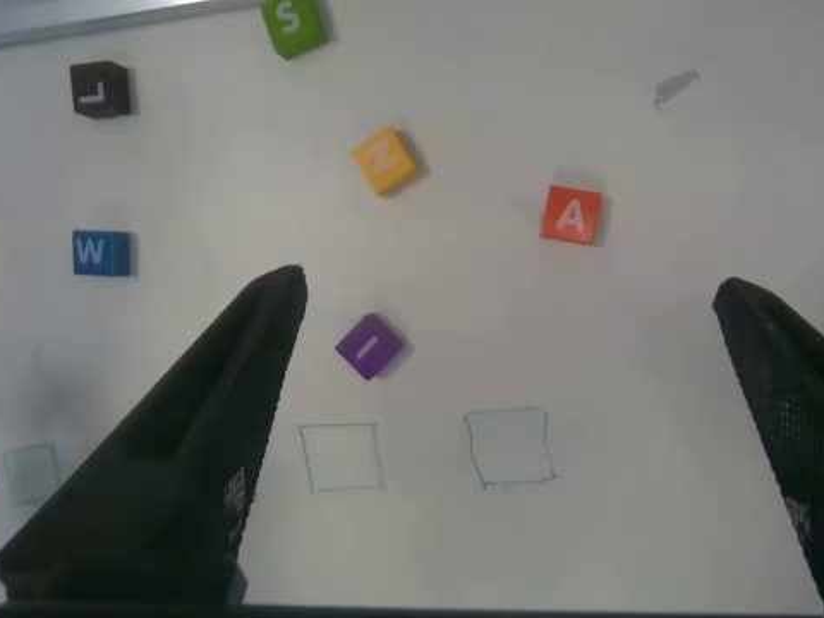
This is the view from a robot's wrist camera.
The purple block at (369, 345) won't move. To reach it, does the green square go up or down in the image? Return JSON.
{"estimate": "down"}
The purple block at (369, 345) wider than 4.2cm? Return JSON.
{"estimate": false}
